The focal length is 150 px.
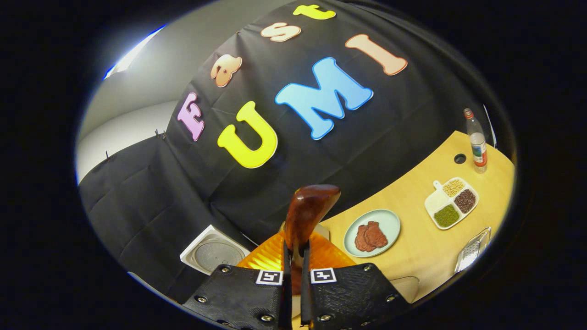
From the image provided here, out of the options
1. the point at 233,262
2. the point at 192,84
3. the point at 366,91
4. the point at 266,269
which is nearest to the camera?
the point at 266,269

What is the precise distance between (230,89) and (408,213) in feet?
3.250

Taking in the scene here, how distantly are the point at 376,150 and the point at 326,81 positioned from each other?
1.295 feet

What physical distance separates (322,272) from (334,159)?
1.984 feet

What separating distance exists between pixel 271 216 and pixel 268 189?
0.232 m

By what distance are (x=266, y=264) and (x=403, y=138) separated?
0.693 meters

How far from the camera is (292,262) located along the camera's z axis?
83 millimetres

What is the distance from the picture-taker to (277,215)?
867 millimetres

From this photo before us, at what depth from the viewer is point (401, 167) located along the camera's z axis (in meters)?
0.558

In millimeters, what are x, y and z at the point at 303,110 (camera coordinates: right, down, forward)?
(37, -279, 586)

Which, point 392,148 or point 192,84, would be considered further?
point 192,84

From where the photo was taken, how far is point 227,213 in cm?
91.4

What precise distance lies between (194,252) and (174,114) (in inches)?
39.52

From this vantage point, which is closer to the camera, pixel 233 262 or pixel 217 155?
pixel 233 262

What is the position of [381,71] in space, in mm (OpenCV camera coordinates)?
(376, -473, 415)

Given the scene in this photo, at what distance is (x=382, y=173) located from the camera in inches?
23.50

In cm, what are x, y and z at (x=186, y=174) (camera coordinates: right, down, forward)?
(-79.5, 5.6, 86.7)

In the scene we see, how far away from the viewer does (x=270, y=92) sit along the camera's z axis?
59.2 centimetres

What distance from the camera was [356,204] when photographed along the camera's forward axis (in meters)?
0.683

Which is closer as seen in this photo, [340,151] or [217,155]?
[340,151]

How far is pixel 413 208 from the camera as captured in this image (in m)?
0.341

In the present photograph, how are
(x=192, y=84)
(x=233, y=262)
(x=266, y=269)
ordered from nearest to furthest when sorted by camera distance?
(x=266, y=269) → (x=233, y=262) → (x=192, y=84)

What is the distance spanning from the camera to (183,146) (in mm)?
795
